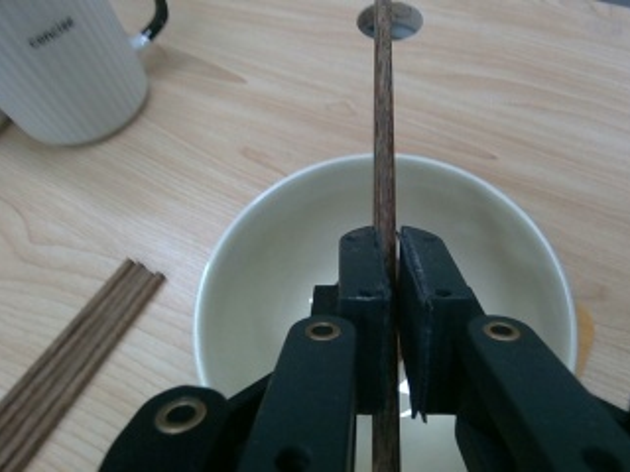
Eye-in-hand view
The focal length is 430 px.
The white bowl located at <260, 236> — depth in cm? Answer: about 16.5 centimetres
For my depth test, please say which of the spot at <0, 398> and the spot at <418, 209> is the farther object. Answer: the spot at <0, 398>
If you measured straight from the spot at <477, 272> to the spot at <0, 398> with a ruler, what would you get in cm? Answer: about 22.3 centimetres
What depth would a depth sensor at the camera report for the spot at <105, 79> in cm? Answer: about 26.1 centimetres
